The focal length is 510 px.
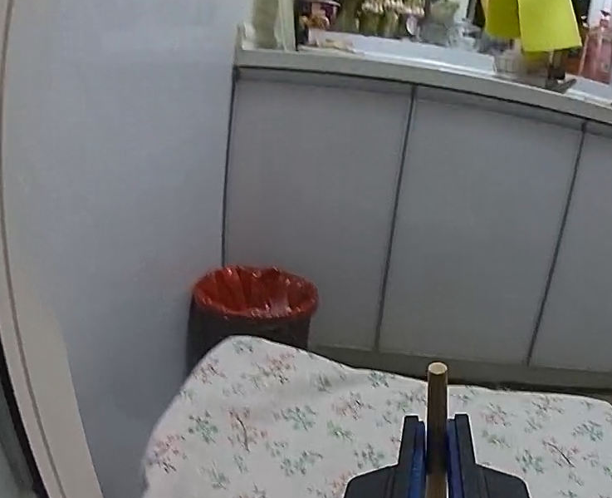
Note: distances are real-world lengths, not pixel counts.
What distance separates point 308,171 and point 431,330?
1.593 ft

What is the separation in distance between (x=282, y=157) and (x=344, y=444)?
0.722 metres

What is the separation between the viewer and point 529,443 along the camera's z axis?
57.6cm

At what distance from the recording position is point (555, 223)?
3.584 feet

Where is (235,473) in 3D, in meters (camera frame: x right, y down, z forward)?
(-0.086, 0.238, 0.518)

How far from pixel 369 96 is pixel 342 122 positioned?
0.263 ft

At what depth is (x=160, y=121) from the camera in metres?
0.776

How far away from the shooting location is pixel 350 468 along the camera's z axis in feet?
1.761

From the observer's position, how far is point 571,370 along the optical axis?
1204 millimetres

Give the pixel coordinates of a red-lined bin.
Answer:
(253,305)

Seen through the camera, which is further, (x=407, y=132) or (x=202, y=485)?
(x=407, y=132)

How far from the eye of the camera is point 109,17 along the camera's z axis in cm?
55.0

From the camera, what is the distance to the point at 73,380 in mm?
588

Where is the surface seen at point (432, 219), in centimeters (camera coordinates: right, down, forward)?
(28.3, -6.8, 113.4)

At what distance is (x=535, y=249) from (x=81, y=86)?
1008 millimetres

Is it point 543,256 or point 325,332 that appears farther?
point 325,332

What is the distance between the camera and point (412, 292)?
1.195 metres

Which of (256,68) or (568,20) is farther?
(568,20)
